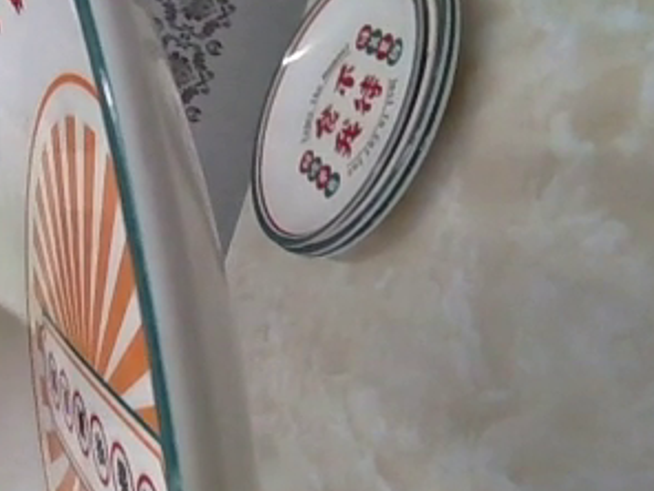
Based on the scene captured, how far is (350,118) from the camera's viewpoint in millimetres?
531

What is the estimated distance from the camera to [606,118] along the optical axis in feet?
1.280

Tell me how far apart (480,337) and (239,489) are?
368mm

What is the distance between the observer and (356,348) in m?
0.507

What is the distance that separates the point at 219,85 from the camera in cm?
74.6

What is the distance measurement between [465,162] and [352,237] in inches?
2.93

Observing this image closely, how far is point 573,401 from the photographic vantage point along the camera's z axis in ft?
1.191

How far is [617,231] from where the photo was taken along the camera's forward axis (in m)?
0.368

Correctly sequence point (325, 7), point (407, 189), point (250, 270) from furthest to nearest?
point (250, 270) > point (325, 7) > point (407, 189)

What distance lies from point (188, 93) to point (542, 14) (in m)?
0.366

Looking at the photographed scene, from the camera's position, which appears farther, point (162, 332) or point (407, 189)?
point (407, 189)

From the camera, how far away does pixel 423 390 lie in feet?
1.463

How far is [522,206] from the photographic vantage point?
1.381ft

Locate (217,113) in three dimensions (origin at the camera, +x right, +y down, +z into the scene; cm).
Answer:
(-9.6, -11.4, 74.9)

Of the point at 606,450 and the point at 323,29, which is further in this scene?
the point at 323,29

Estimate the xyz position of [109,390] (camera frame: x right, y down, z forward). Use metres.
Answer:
(-0.036, 0.024, 0.139)

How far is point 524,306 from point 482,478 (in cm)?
7.8

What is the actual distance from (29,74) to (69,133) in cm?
1.9

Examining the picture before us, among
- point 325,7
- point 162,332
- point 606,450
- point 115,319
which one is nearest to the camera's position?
point 162,332

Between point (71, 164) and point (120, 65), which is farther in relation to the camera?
point (71, 164)

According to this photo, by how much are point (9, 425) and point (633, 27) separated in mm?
314

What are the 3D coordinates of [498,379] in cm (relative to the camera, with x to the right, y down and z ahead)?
(7.6, 6.0, 40.3)

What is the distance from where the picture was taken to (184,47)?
727 millimetres
